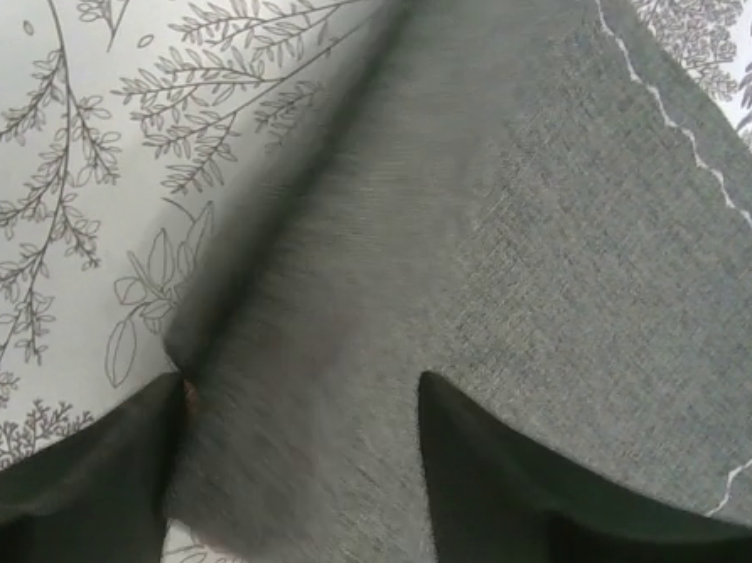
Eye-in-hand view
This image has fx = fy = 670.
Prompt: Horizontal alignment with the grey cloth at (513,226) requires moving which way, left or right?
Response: right

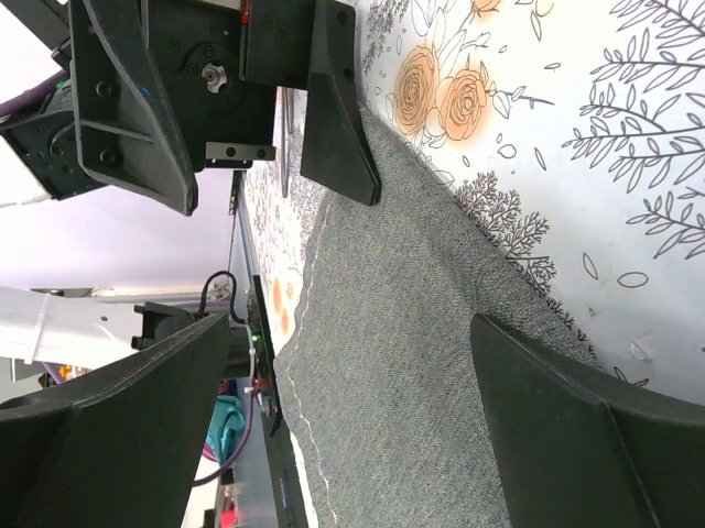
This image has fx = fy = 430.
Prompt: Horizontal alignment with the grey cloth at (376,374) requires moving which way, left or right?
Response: right

